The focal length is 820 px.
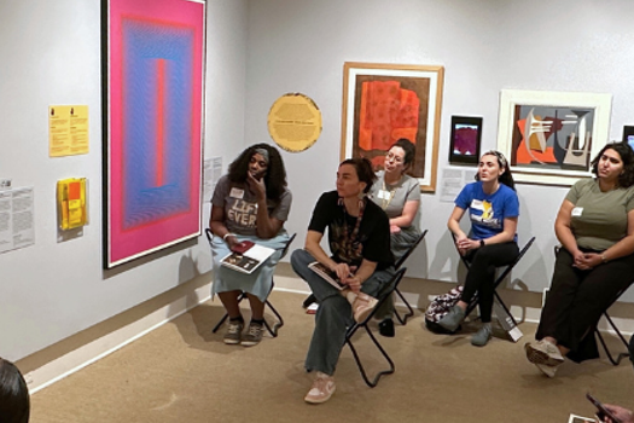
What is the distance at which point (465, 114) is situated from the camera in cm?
630

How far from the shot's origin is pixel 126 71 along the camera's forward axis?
16.8ft

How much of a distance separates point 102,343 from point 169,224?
0.99 meters

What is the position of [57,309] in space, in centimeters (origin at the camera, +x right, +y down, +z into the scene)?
(-145, 56, 465)

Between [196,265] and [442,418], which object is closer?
[442,418]

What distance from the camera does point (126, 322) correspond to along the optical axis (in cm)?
546

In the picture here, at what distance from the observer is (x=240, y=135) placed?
6852 millimetres

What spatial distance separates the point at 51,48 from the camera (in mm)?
4443

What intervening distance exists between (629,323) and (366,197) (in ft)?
8.38

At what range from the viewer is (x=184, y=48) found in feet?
18.8

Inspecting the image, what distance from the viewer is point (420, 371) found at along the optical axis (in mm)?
5086

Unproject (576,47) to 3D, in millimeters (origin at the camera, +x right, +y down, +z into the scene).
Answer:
(1893, -1185, 5985)

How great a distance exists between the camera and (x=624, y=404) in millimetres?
4602

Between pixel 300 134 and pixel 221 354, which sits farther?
pixel 300 134

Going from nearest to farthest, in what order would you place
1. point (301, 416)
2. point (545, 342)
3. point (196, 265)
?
point (301, 416)
point (545, 342)
point (196, 265)

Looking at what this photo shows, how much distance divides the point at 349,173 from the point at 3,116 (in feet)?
6.06

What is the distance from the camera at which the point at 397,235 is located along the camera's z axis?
6.03m

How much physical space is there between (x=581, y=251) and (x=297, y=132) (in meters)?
2.51

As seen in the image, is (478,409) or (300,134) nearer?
(478,409)

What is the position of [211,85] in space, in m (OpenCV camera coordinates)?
(-0.78, -0.93, 6.26)

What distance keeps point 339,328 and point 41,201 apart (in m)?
1.75

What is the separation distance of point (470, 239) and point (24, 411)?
4.86 metres

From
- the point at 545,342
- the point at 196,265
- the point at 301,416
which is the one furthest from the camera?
the point at 196,265
